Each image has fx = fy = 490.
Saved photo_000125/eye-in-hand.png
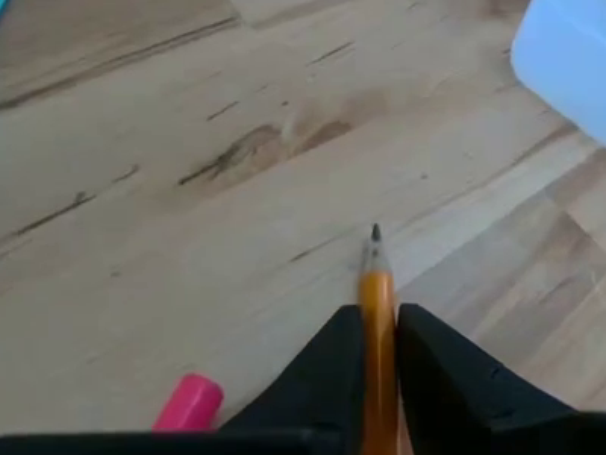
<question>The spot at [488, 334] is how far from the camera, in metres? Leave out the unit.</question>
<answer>0.104</answer>
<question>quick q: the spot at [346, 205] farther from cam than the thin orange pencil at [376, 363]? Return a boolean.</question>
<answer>True</answer>
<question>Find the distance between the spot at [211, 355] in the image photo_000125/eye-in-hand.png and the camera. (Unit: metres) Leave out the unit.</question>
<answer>0.094</answer>
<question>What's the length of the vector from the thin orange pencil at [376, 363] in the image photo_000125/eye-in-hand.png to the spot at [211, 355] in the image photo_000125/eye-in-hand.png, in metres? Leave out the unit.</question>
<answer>0.031</answer>
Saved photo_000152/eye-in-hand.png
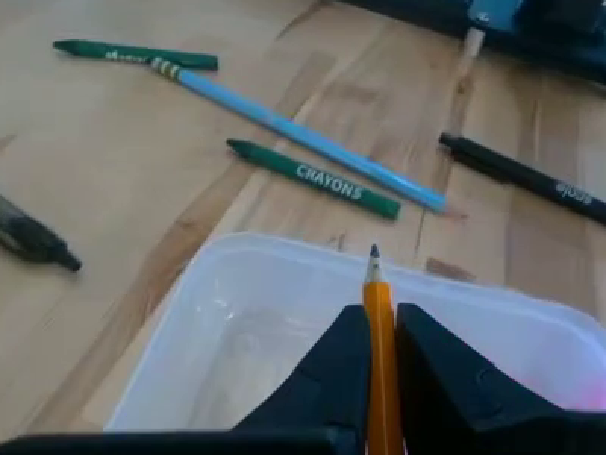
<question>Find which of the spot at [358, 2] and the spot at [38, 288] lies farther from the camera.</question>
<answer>spot at [358, 2]</answer>
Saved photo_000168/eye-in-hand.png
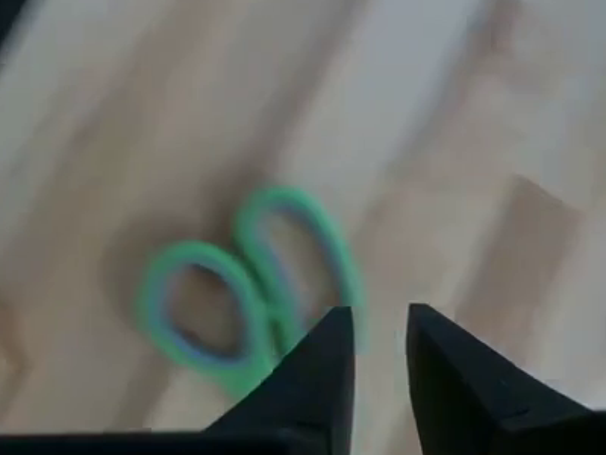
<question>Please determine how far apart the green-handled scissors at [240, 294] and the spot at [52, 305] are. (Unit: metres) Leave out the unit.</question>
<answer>0.061</answer>
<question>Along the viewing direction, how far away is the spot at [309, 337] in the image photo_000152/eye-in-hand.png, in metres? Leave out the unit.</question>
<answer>0.172</answer>
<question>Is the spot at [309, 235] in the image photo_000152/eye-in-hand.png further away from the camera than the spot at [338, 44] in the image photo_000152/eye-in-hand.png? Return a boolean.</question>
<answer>False</answer>
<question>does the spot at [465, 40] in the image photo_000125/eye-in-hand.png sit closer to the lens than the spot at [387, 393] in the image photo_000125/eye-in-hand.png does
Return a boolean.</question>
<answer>False</answer>
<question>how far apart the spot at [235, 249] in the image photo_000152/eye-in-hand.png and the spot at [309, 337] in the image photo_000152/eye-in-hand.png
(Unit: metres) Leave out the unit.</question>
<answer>0.043</answer>
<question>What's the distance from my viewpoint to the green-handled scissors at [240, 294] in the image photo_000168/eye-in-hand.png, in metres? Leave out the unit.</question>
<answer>0.167</answer>
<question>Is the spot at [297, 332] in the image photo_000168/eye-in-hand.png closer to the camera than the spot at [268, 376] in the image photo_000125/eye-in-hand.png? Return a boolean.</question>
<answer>False</answer>
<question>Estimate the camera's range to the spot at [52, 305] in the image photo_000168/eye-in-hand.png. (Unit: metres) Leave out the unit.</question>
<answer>0.164</answer>
